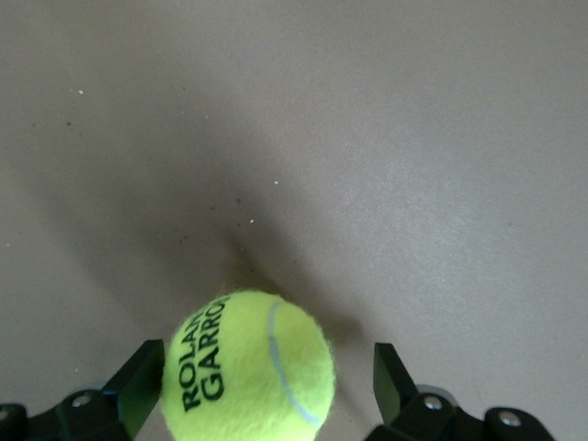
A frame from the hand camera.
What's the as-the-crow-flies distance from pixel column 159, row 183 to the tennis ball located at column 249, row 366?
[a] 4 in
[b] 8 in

[a] 4 in

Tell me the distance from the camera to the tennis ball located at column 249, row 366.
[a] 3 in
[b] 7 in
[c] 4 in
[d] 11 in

[c] 4 in

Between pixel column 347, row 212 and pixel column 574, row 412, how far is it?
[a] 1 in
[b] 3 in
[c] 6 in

[c] 6 in

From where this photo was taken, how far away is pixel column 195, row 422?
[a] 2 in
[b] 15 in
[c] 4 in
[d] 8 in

[c] 4 in

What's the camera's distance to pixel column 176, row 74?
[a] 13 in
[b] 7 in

[b] 7 in

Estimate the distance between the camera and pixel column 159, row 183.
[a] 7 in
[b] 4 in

[a] 7 in

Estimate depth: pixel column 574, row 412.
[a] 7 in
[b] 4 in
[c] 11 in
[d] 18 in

[a] 7 in

